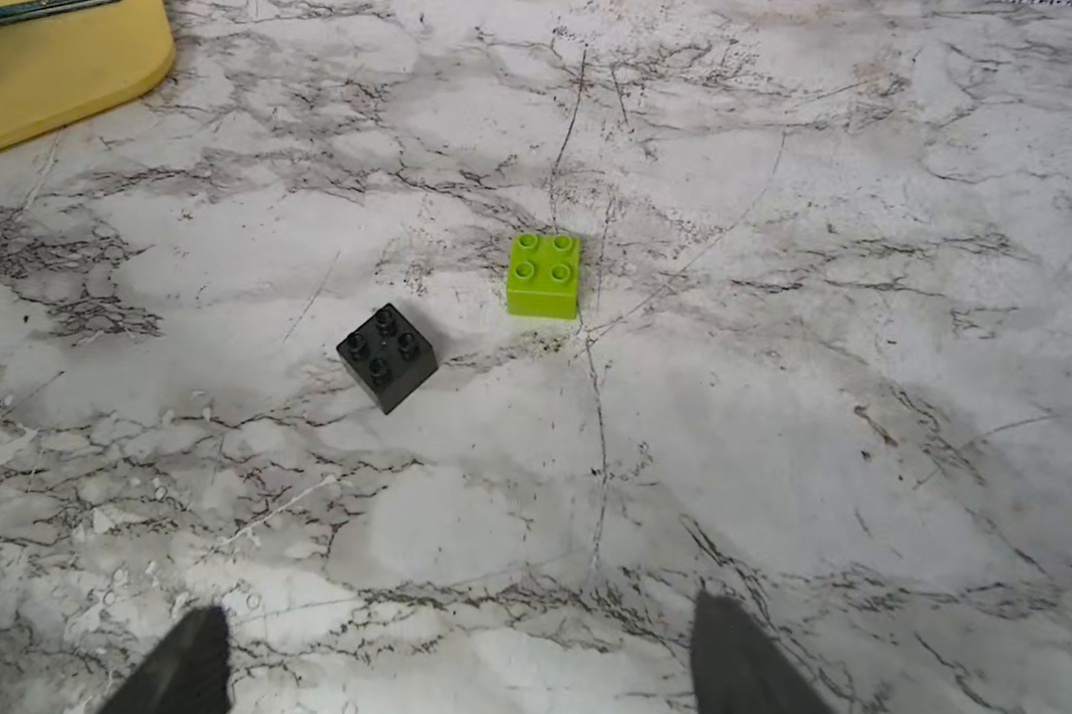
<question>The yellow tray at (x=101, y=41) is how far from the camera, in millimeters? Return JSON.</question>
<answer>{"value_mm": 490}</answer>
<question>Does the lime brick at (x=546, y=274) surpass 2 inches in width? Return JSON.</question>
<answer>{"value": false}</answer>
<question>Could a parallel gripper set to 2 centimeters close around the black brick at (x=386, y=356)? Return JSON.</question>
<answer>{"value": false}</answer>
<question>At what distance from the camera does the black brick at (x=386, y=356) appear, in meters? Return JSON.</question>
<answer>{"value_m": 0.296}</answer>
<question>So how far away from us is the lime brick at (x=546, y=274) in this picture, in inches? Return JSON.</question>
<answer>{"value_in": 12.1}</answer>
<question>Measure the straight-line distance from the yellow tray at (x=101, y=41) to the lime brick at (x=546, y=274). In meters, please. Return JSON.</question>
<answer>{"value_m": 0.386}</answer>
